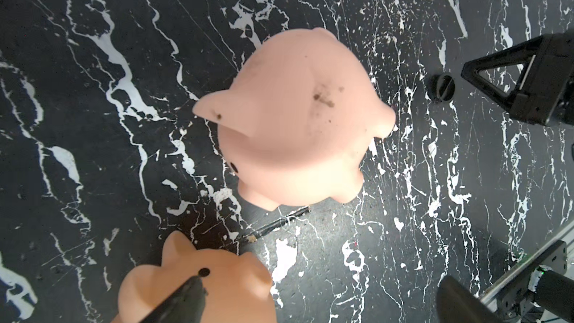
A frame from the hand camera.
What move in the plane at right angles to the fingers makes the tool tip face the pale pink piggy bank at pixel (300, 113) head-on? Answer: left: 1.2cm, up: 4.8cm
